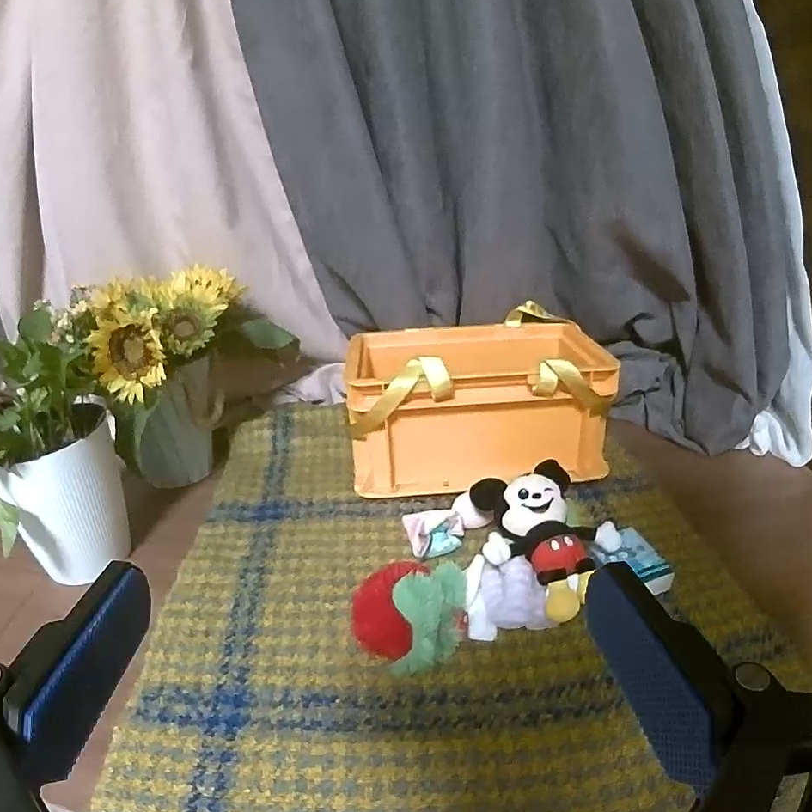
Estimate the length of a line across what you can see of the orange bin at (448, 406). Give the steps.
Real size: about 27.6 cm
Edge pixels: (349, 416), (613, 398)
Size in the image = sqrt((613 - 349)^2 + (416 - 398)^2) = 265 px
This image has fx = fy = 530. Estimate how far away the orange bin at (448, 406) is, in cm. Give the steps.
Distance from the camera = focal length * real size / size in the image = 530 * 27.6 / 265 = 55.2 cm
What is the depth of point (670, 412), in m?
0.66
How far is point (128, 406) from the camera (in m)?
0.53
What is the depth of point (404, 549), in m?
0.49
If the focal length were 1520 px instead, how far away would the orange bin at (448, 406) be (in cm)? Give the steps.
Distance from the camera = focal length * real size / size in the image = 1520 * 27.6 / 265 = 158.3 cm
